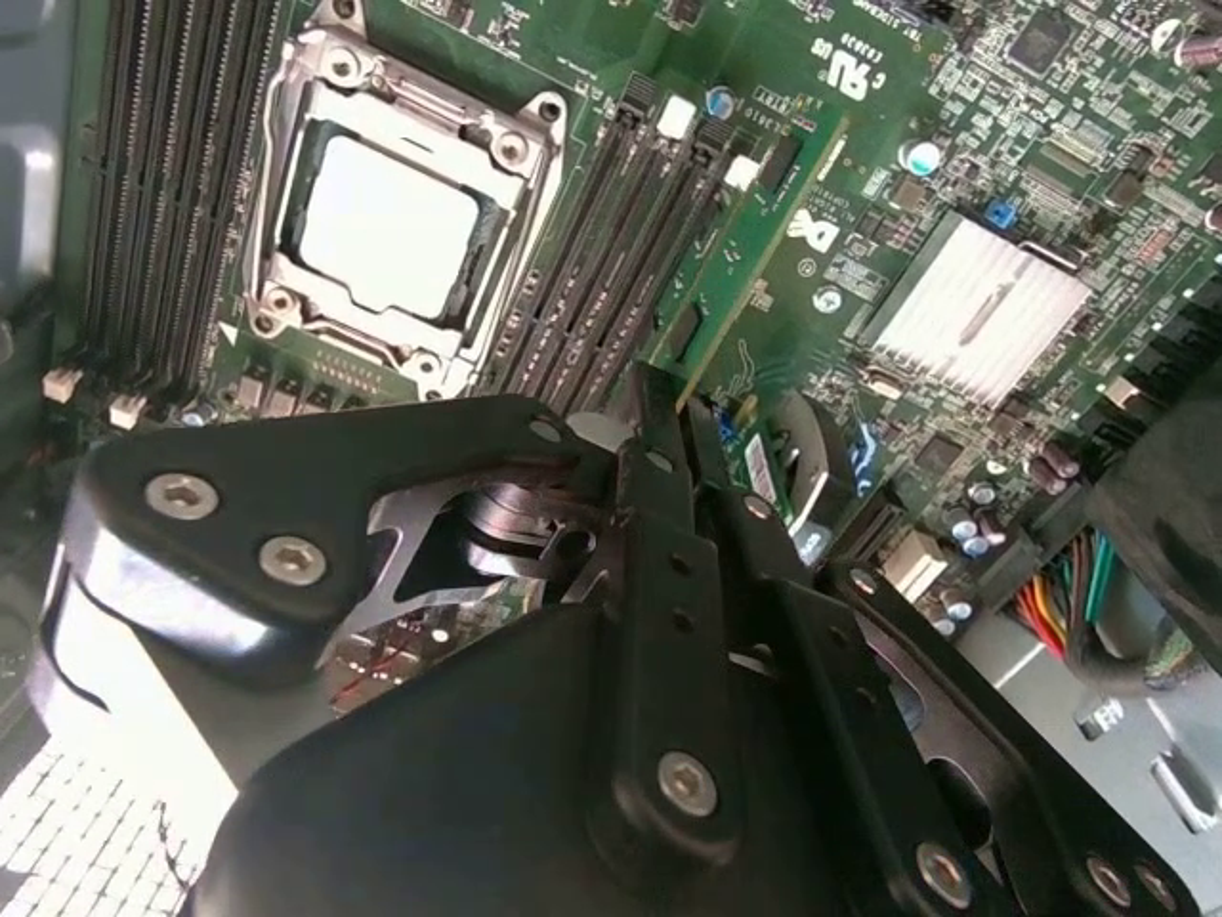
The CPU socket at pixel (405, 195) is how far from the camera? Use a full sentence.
The camera sees the CPU socket at pixel (405, 195) at a depth of 20.4 cm.
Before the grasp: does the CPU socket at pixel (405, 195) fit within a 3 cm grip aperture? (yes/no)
No.
